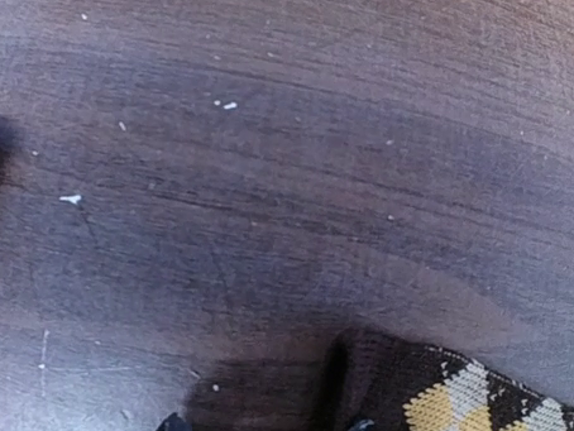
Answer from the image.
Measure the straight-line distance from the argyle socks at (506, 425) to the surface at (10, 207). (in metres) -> Around 0.146 metres, point to point.
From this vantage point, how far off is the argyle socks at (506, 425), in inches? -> It's 3.8 inches away.
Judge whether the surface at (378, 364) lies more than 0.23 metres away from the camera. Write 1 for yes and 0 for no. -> 0
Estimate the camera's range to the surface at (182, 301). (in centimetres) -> That's 10.0 centimetres.
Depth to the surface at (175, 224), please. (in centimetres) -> Looks like 10.2 centimetres.
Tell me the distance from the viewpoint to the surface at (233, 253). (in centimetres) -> That's 10.2 centimetres.
